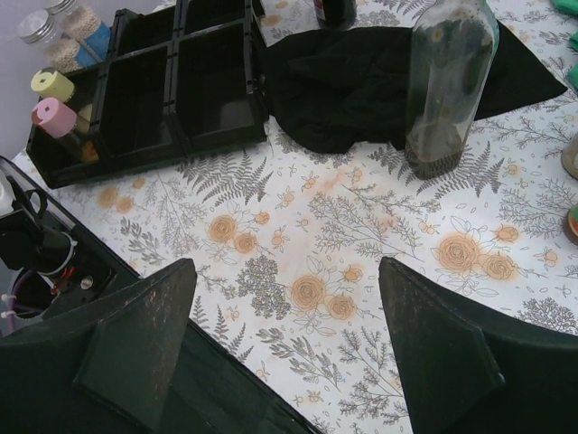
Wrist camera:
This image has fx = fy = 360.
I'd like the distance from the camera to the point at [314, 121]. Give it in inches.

Approximately 18.8 inches

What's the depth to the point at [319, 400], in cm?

Approximately 36.4 centimeters

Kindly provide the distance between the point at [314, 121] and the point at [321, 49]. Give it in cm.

Approximately 13.2 centimeters

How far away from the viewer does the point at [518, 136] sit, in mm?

Approximately 421 millimeters

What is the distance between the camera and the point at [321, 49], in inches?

Approximately 20.8 inches

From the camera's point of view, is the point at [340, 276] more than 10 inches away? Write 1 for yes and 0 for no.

1

